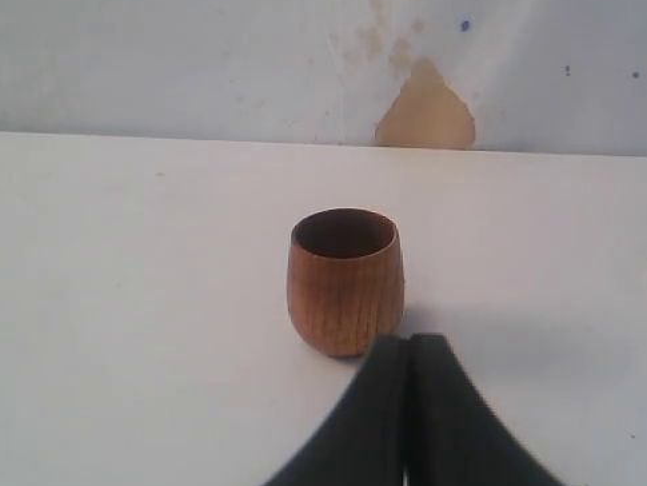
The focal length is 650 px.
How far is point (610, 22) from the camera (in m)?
0.66
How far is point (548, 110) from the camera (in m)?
0.70
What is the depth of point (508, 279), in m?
0.50
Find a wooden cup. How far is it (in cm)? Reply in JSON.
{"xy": [348, 319], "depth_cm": 38.3}
